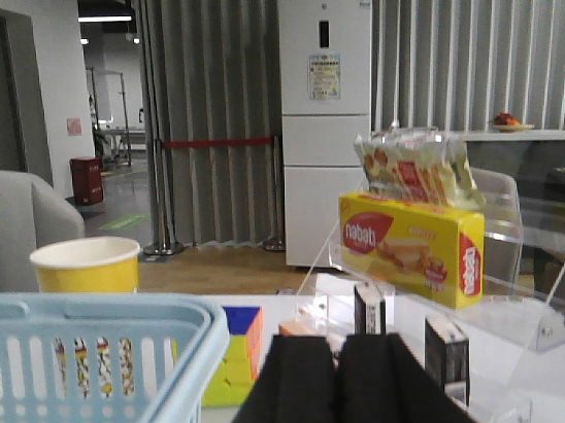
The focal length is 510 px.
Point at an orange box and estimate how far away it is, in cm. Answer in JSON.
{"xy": [423, 247], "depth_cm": 51.7}
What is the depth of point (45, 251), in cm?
61.9
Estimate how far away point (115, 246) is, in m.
0.661
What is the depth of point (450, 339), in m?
0.431
